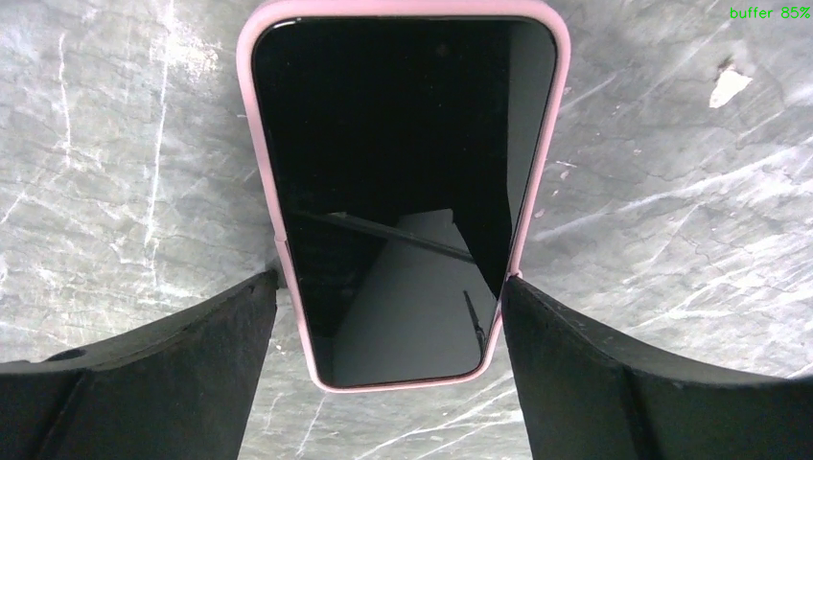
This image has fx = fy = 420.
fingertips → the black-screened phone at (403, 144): 0.056 metres
